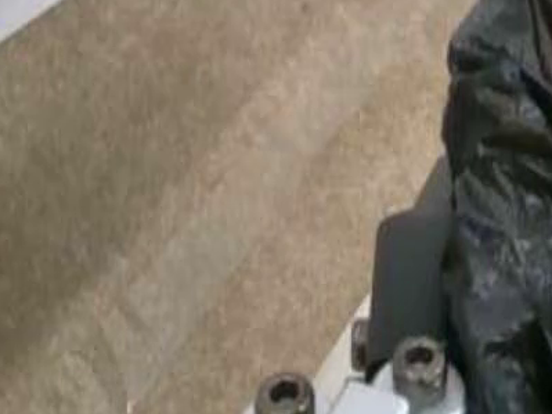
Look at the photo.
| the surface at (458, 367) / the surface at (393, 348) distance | 1.1 cm |
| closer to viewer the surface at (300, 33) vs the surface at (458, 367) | The surface at (458, 367) |
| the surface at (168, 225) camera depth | 57.4 cm |
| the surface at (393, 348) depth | 10.1 cm |
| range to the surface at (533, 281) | 9.4 cm |
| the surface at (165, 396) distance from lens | 52.8 cm |
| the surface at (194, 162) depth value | 60.2 cm |
